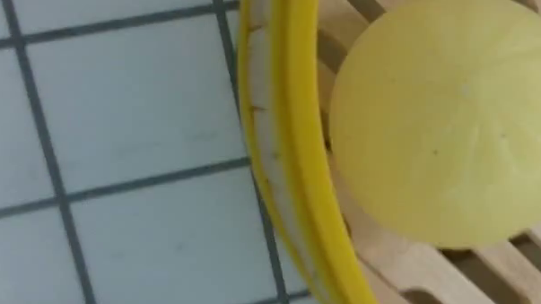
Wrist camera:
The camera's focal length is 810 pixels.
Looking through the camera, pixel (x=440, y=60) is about 15.9 cm away.
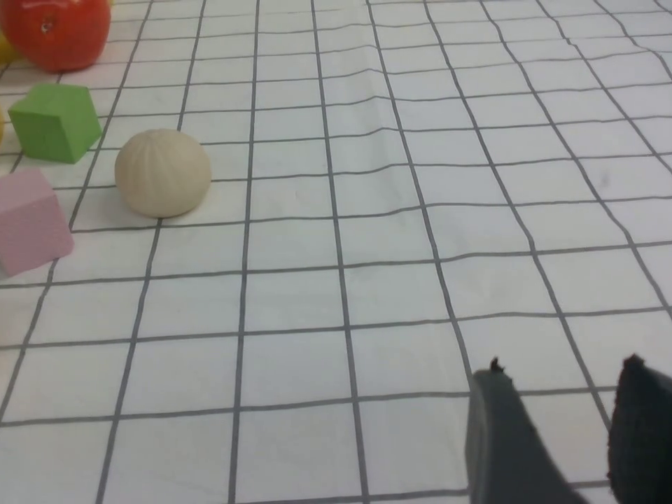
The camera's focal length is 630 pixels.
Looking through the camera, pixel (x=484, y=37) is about 50.3 cm away.
